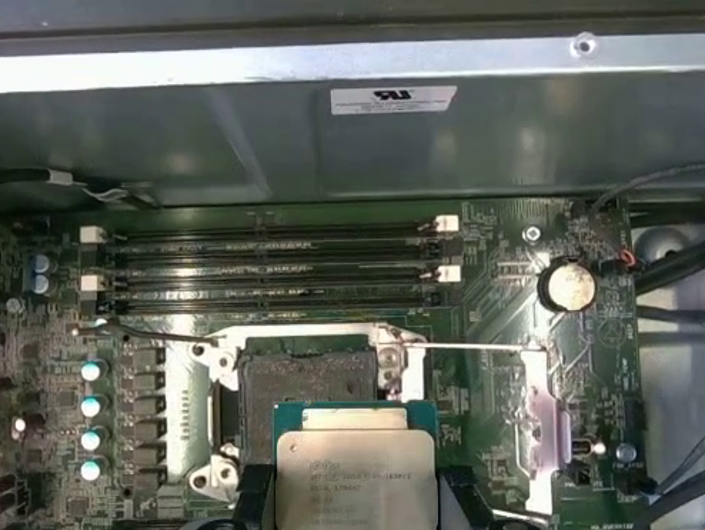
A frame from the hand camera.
* **more distant of the point at (53, 130) / the point at (680, 362):** the point at (680, 362)
* **which farther the point at (300, 99) or the point at (187, 203):** the point at (187, 203)
* **the point at (695, 529) z distance from camera:** 255 mm
* **the point at (113, 406) distance from lens:** 238 mm
* **the point at (123, 313) distance from viewpoint:** 240 mm
